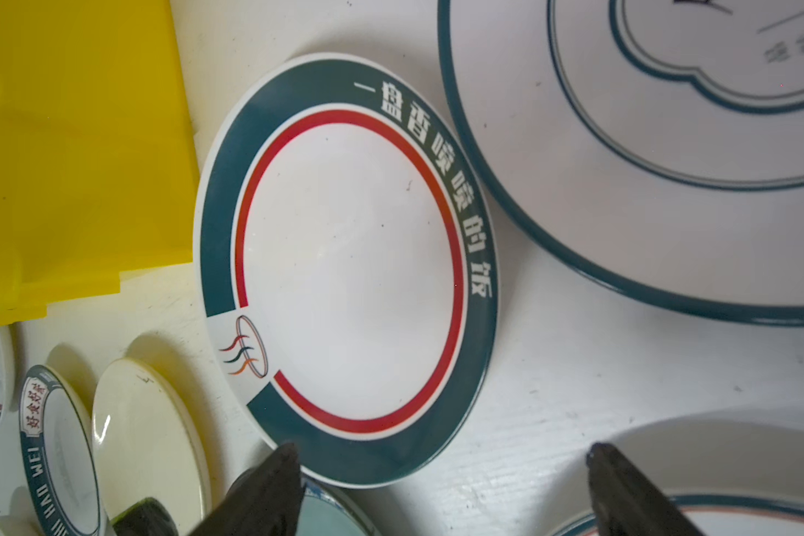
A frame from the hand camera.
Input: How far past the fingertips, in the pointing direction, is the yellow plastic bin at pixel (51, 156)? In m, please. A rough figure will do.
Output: 0.11 m
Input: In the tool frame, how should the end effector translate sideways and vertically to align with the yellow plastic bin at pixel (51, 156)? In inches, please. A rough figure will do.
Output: left by 7 in / up by 2 in
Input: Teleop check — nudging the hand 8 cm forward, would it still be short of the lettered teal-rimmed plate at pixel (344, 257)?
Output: yes
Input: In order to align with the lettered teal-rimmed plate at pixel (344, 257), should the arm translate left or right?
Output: left
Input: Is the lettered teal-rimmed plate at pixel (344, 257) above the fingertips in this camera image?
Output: yes
